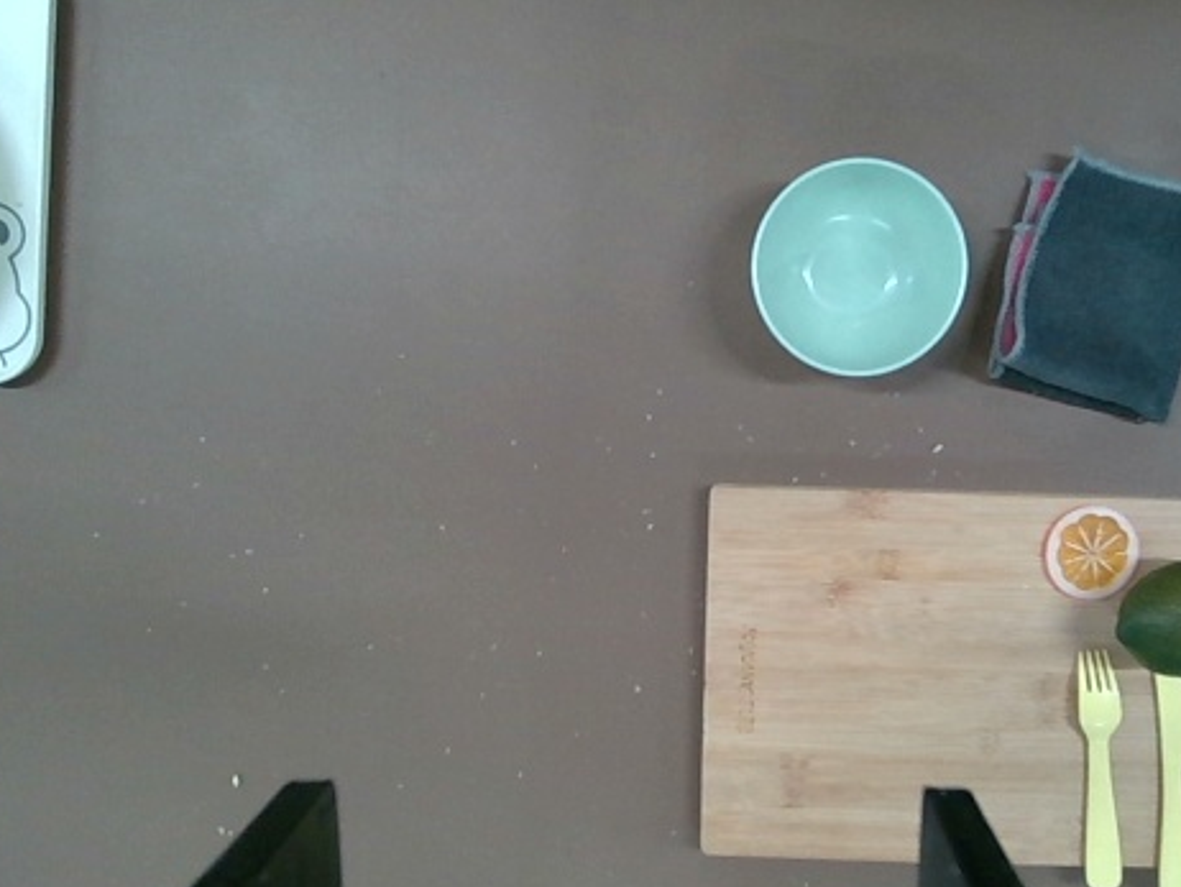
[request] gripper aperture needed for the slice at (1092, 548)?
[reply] 58 mm
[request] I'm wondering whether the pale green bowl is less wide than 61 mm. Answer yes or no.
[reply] No
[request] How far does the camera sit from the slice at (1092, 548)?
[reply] 599 mm
